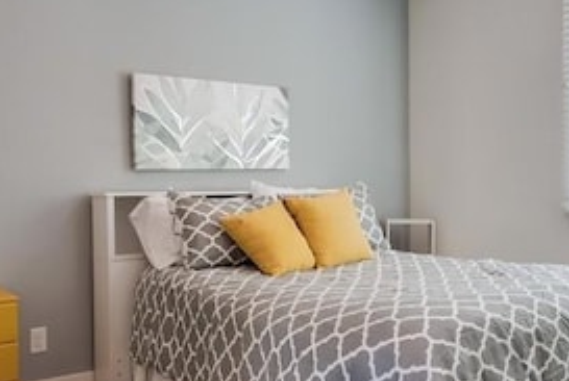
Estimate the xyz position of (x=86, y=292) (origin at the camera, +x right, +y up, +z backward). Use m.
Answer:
(-1.01, -0.53, -3.37)

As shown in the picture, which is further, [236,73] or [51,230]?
[236,73]

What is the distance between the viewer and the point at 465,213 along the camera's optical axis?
4.25m

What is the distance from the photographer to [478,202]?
13.7 feet

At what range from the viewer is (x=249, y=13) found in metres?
3.89

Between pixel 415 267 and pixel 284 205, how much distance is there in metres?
0.73

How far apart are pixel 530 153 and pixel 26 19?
289 cm

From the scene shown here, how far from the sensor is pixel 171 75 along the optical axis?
359cm

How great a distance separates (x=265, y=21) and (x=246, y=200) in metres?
1.29

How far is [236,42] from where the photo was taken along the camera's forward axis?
3838 millimetres

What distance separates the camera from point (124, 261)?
3.25 metres

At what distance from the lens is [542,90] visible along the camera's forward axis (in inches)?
147

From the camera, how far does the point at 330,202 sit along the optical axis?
126 inches

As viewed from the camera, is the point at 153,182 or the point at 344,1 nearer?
the point at 153,182

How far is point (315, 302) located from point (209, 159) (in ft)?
5.61

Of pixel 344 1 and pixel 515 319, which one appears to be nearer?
pixel 515 319

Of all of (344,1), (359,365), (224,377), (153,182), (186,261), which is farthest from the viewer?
(344,1)

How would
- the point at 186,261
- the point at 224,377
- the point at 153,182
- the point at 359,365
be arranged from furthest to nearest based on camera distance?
the point at 153,182 > the point at 186,261 > the point at 224,377 > the point at 359,365

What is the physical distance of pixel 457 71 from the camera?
428cm

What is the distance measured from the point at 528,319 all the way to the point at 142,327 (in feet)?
6.10

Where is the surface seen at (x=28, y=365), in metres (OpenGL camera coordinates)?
(-1.24, -0.86, -3.21)

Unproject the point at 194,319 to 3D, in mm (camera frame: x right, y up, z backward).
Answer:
(-364, -536, -2677)

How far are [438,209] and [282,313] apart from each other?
8.28 ft
